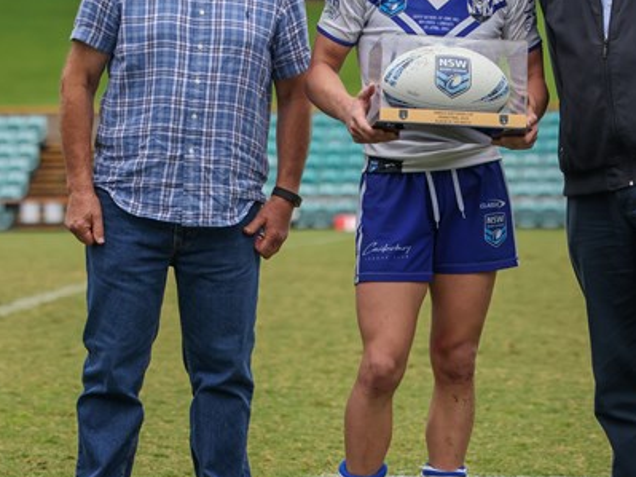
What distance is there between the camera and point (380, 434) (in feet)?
15.0

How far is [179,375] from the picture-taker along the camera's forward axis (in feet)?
28.4

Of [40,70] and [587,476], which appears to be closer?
[587,476]

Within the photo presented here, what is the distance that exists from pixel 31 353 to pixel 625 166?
5694mm

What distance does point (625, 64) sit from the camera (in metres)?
4.28

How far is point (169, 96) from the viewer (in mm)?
4614

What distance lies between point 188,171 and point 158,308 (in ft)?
1.36

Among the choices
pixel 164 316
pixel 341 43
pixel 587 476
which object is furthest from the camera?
pixel 164 316

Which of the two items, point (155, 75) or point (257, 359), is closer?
point (155, 75)

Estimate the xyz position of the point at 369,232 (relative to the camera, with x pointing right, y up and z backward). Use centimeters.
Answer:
(13, 2, -449)

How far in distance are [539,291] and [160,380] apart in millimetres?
5042

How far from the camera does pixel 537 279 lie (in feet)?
45.3

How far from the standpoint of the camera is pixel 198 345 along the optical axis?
4.73 meters

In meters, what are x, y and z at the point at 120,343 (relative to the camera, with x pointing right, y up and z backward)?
(-0.53, -0.28, -4.64)

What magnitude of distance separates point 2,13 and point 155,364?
119 feet

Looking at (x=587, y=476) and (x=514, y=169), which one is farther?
(x=514, y=169)

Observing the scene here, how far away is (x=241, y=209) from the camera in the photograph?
4.68m

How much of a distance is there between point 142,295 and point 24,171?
19.6m

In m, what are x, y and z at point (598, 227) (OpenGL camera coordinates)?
(0.73, 0.03, -4.44)

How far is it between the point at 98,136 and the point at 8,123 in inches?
842

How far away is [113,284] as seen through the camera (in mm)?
4641

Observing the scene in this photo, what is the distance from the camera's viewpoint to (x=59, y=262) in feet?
52.5

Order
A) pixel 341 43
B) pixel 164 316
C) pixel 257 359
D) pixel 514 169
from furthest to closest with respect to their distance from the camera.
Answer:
1. pixel 514 169
2. pixel 164 316
3. pixel 257 359
4. pixel 341 43
